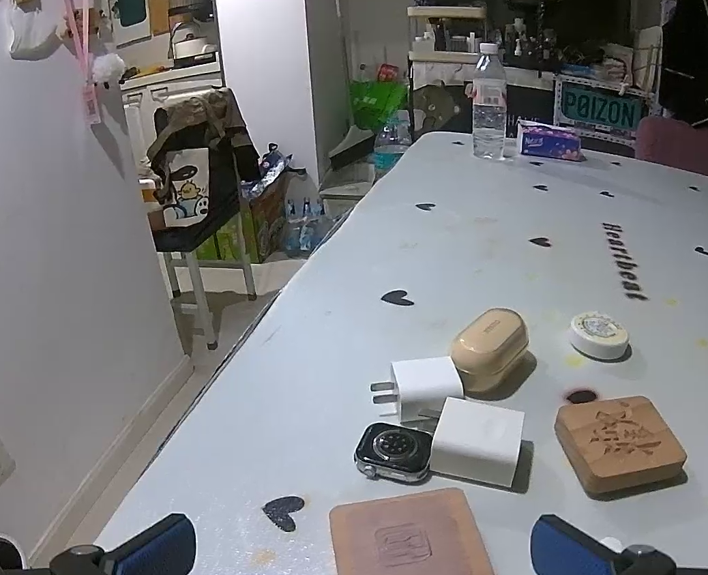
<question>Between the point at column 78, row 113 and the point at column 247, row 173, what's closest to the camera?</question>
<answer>The point at column 78, row 113 is closest.</answer>
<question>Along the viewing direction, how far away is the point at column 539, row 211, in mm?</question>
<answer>663 millimetres, roughly.</answer>
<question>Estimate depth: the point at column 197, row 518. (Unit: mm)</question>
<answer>It's 257 millimetres away.</answer>
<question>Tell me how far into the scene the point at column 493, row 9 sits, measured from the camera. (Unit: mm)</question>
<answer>The camera is 1935 millimetres from the point at column 493, row 9.</answer>
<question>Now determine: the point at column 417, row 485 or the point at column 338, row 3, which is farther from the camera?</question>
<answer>The point at column 338, row 3 is more distant.</answer>
